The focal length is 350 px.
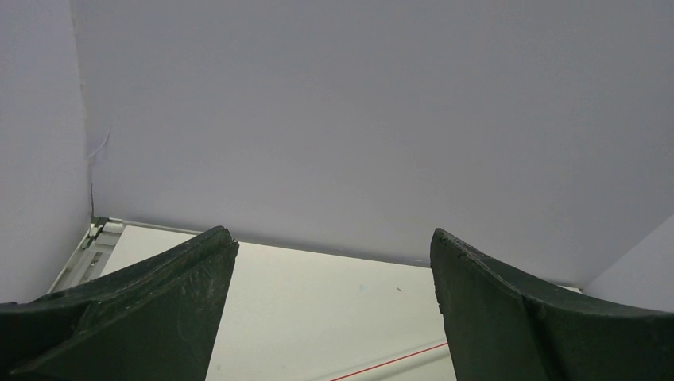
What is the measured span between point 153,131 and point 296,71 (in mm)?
230

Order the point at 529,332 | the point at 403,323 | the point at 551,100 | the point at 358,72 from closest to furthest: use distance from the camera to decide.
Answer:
the point at 529,332, the point at 358,72, the point at 551,100, the point at 403,323

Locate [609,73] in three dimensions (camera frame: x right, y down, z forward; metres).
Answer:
(0.417, -0.189, 0.531)

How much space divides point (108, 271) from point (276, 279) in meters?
0.257

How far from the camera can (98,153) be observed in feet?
1.687

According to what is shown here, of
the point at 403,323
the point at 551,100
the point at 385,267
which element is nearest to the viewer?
the point at 551,100

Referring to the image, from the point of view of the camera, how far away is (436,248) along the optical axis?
0.446 feet

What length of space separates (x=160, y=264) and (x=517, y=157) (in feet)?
2.101

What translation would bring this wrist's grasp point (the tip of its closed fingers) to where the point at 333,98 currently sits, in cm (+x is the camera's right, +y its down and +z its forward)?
(-0.8, -15.7, 35.5)

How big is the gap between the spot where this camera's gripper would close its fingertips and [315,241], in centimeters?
55.1

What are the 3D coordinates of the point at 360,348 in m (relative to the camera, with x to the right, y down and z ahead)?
(0.030, 0.252, 0.561)

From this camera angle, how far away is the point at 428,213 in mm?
679

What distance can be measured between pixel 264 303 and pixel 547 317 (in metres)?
0.553

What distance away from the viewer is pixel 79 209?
523 mm

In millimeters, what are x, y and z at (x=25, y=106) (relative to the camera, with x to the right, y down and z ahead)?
(-321, -89, 346)

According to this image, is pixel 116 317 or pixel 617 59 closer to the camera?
pixel 116 317

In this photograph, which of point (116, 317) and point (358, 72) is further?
point (358, 72)

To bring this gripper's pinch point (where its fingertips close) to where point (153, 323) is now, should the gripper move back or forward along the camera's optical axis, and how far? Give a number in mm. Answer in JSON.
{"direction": "back", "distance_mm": 63}

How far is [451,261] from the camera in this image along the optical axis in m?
0.118

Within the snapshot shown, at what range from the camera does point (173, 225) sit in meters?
0.619

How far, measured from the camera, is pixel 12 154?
1.122ft

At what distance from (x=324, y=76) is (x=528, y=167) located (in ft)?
1.362

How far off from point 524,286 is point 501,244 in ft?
2.501

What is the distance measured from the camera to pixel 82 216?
536 millimetres

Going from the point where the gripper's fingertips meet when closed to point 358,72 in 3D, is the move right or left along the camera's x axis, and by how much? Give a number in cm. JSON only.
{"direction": "right", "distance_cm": 2.8}

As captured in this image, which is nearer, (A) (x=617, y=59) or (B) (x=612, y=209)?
(A) (x=617, y=59)

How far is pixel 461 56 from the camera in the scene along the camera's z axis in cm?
48.5
